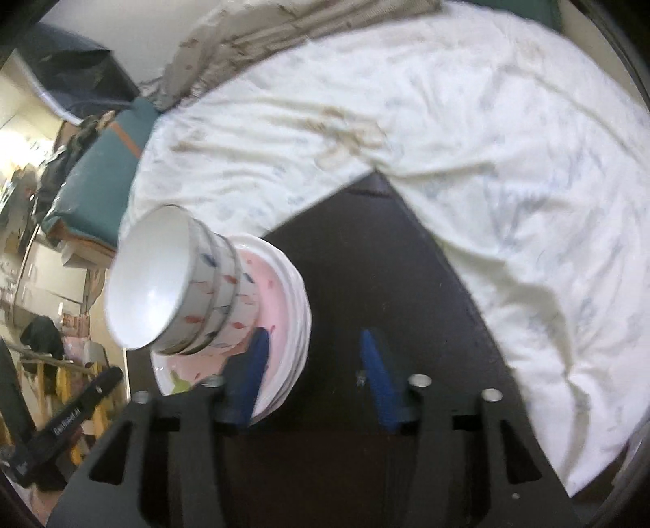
<question>how far is it the surface at 196,178 to the surface at 488,211
Use cm. Roughly is fine. Reply in plain English.</question>
<answer>Straight-line distance, the surface at 196,178 to the surface at 488,211: 47 cm.</answer>
<question>What's the depth of the surface at 278,477 in this frame (cm)? Roughly is fine. Reply in plain English.</question>
<answer>From the lens, the surface at 278,477 is about 18 cm away.</answer>
<question>please estimate depth for the surface at 196,178
Use cm. Roughly is fine. Reply in plain English.</question>
<answer>The range from the camera to the surface at 196,178 is 42 cm.</answer>
<question>Give the depth of the surface at 354,236 relative to the camera. Use cm. Roughly is fine. Reply in plain English.</question>
<answer>The distance between the lens and the surface at 354,236 is 25 cm.</answer>
<question>Less than 40 cm from the camera: is that where the surface at 488,211 is? Yes or no?</question>
<answer>Yes.</answer>
<question>From where this photo was taken, how far away is the surface at 353,436 (cm)? Roughly is fine. Reply in plain English.</question>
<answer>The surface at 353,436 appears at a camera distance of 18 cm.</answer>
<question>What depth would a depth sensor at the camera report for the surface at 368,260 (cm)? Roughly is fine. Reply in plain English.</question>
<answer>The scene depth at the surface at 368,260 is 23 cm.</answer>
<question>Please give distance of the surface at 400,142 from the surface at 354,236. Use cm. Roughly is fine. Reply in plain English.</question>
<answer>As the crow flies, the surface at 400,142 to the surface at 354,236 is 13 cm.</answer>
